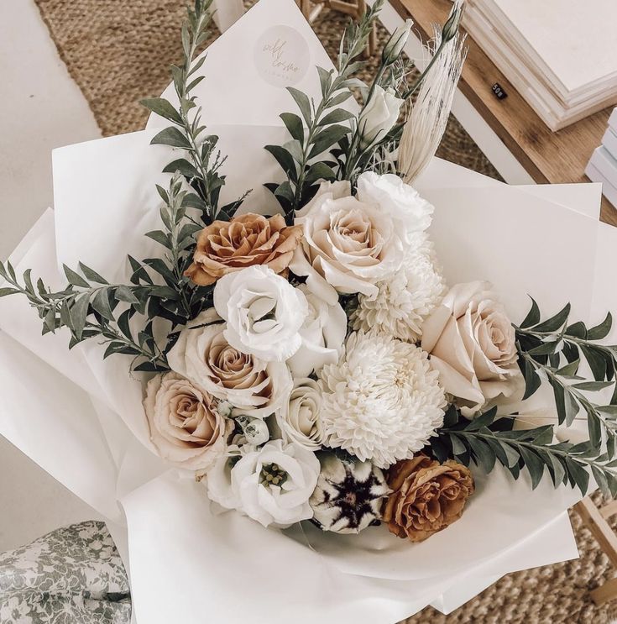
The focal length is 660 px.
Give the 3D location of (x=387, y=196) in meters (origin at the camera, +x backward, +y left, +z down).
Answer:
(-0.48, -0.06, -0.08)

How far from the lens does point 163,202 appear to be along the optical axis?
56cm

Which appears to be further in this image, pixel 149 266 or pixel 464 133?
pixel 464 133

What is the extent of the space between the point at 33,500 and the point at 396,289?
109 cm

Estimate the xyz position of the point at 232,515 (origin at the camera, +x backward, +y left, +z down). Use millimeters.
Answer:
(-595, 69, 184)

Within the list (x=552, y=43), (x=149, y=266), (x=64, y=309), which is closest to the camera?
(x=64, y=309)

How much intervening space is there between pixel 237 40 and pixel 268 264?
25cm

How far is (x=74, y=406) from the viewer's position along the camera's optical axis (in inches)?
24.1

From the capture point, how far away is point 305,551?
0.56 m

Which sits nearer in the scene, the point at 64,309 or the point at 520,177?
the point at 64,309

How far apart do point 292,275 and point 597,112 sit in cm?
69

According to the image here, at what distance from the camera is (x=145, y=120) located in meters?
1.55

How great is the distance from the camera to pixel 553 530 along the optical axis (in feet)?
1.83

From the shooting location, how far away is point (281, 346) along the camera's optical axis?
45 cm

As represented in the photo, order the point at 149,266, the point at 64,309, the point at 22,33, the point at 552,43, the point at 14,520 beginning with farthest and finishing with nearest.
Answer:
the point at 22,33 → the point at 14,520 → the point at 552,43 → the point at 149,266 → the point at 64,309

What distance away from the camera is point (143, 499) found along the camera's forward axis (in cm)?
55

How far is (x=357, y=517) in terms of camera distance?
1.76ft

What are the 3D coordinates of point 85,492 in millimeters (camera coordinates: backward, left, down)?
(-575, 196, 158)

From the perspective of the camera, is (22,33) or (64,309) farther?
(22,33)

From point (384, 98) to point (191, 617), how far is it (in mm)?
433

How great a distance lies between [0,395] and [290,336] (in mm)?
281

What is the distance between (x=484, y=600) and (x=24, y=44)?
1.66 meters

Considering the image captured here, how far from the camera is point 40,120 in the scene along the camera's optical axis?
1594mm
